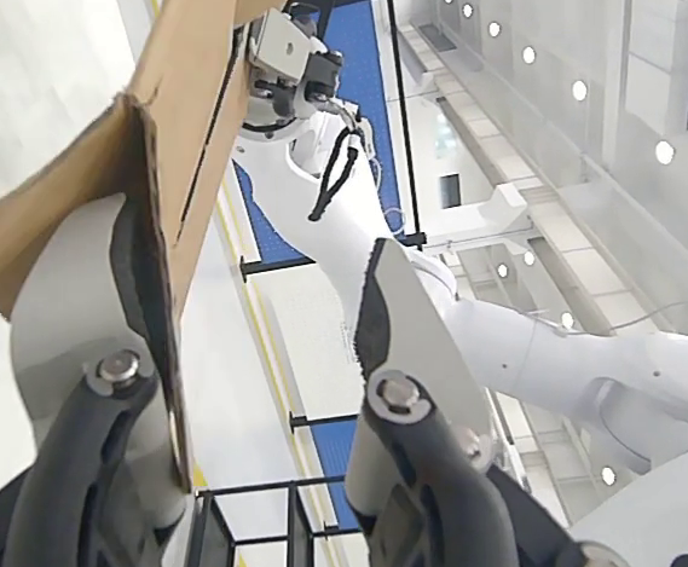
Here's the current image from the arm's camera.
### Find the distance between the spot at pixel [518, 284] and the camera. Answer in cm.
644.0 cm

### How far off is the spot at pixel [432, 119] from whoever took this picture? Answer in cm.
667.7 cm

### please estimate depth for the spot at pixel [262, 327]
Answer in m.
3.862 m

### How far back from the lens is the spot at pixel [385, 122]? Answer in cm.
316.6 cm

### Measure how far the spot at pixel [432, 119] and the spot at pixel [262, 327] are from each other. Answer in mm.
3868 mm

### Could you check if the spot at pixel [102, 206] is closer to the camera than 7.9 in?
Yep

